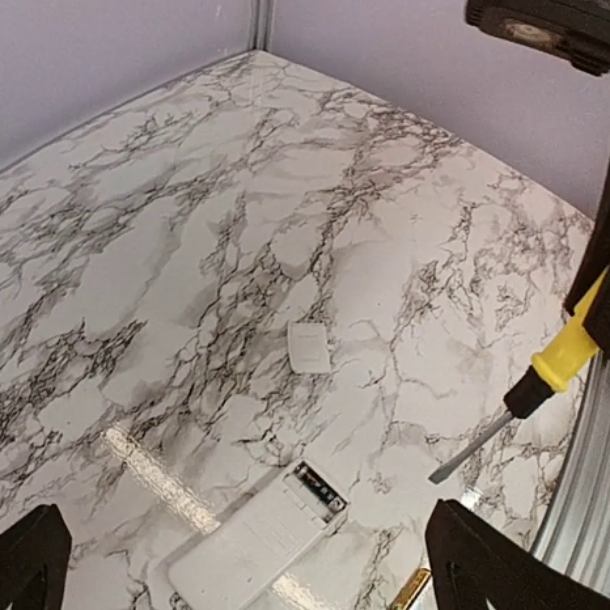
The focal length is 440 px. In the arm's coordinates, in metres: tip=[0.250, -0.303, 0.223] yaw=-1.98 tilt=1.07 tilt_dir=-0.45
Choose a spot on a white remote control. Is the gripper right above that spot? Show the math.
White remote control: pixel (248, 558)
Going straight down, the gripper lands at: (227, 573)
Gap right in the picture ≈ 0.014 m
Gap up in the picture ≈ 0.010 m
Picture right, in the arm's axes = (cos(yaw), sin(yaw)) = (cos(-1.98), sin(-1.98)) = (-0.398, -0.917)
Picture up, in the arm's axes = (-sin(yaw), cos(yaw)) = (0.917, -0.398)
Move = gap right × picture right + gap up × picture up = 0.014 × (-0.398, -0.917) + 0.010 × (0.917, -0.398) = (0.004, -0.017) m
Goal = tip + move = (0.250, -0.303) + (0.004, -0.017) = (0.254, -0.320) m
Distance to move = √(0.004² + (-0.017)²) = 0.017 m
Lined up (within 0.02 m)? 0.017 < 0.02, so yes
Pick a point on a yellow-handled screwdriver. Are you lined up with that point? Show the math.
Yellow-handled screwdriver: pixel (554, 367)
Going straight down, the gripper lands at: (227, 573)
Gap right in the picture ≈ 0.110 m
Gap up in the picture ≈ 0.047 m
Picture right, in the arm's axes = (cos(yaw), sin(yaw)) = (cos(-1.98), sin(-1.98)) = (-0.398, -0.917)
Picture up, in the arm's axes = (-sin(yaw), cos(yaw)) = (0.917, -0.398)
Move = gap right × picture right + gap up × picture up = 0.110 × (-0.398, -0.917) + 0.047 × (0.917, -0.398) = (-0.001, -0.120) m
Goal = tip + move = (0.250, -0.303) + (-0.001, -0.120) = (0.249, -0.423) m
Distance to move = √((-0.001)² + (-0.120)²) = 0.120 m
Lined up (within 0.02 m)? 0.120 ≥ 0.02, so no
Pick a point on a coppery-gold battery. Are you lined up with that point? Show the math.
Coppery-gold battery: pixel (406, 592)
Going straight down, the gripper lands at: (227, 573)
Gap right in the picture ≈ 0.126 m
Gap up in the picture ≈ -0.023 m
Picture right, in the arm's axes = (cos(yaw), sin(yaw)) = (cos(-1.98), sin(-1.98)) = (-0.398, -0.917)
Picture up, in the arm's axes = (-sin(yaw), cos(yaw)) = (0.917, -0.398)
Move = gap right × picture right + gap up × picture up = 0.126 × (-0.398, -0.917) + (-0.023) × (0.917, -0.398) = (-0.071, -0.106) m
Goal = tip + move = (0.250, -0.303) + (-0.071, -0.106) = (0.179, -0.409) m
Distance to move = √((-0.071)² + (-0.106)²) = 0.128 m
Lined up (within 0.02 m)? 0.128 ≥ 0.02, so no
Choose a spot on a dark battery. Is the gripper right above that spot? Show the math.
Dark battery: pixel (320, 490)
Going straight down, the gripper lands at: (227, 573)
Gap right in the picture ≈ 0.065 m
Gap up in the picture ≈ 0.058 m
Picture right, in the arm's axes = (cos(yaw), sin(yaw)) = (cos(-1.98), sin(-1.98)) = (-0.398, -0.917)
Picture up, in the arm's axes = (-sin(yaw), cos(yaw)) = (0.917, -0.398)
Move = gap right × picture right + gap up × picture up = 0.065 × (-0.398, -0.917) + 0.058 × (0.917, -0.398) = (0.027, -0.083) m
Goal = tip + move = (0.250, -0.303) + (0.027, -0.083) = (0.277, -0.386) m
Distance to move = √(0.027² + (-0.083)²) = 0.087 m
Lined up (within 0.02 m)? 0.087 ≥ 0.02, so no
